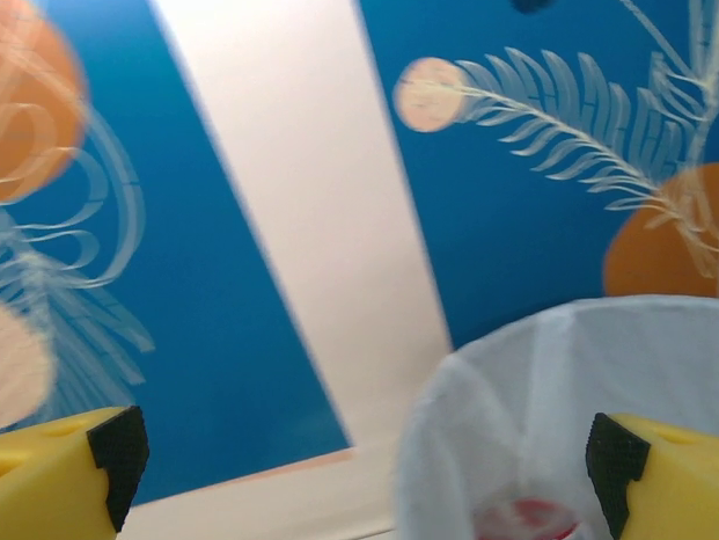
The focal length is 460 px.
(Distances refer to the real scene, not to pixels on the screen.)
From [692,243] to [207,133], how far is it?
412 mm

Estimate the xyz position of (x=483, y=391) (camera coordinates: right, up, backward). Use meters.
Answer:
(0.083, -0.081, -0.304)

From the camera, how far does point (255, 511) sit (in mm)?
502

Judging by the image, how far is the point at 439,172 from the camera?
350 mm

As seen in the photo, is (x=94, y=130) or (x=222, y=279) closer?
(x=94, y=130)

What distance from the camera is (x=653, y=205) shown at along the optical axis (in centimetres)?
37.3

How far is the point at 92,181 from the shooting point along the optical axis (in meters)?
0.336

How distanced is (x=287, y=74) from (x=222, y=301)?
190 mm

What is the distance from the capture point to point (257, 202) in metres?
0.351

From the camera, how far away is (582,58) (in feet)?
1.053

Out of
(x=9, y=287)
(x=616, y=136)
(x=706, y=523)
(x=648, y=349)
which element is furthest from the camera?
(x=9, y=287)

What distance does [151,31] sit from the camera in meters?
0.297

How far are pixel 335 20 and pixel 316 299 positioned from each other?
213 millimetres

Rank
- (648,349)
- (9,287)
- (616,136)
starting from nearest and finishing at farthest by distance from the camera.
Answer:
(648,349) < (616,136) < (9,287)

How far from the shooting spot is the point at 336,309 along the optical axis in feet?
1.302

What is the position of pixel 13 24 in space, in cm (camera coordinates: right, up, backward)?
(-22.3, 15.8, -29.2)

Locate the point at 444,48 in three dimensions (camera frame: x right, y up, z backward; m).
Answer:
(0.058, 0.153, -0.313)

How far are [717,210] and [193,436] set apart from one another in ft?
1.700

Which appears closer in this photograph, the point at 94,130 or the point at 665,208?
the point at 94,130

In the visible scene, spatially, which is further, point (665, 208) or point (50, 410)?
point (50, 410)

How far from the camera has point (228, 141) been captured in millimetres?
331

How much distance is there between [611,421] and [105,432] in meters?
0.094

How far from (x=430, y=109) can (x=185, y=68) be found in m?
0.172
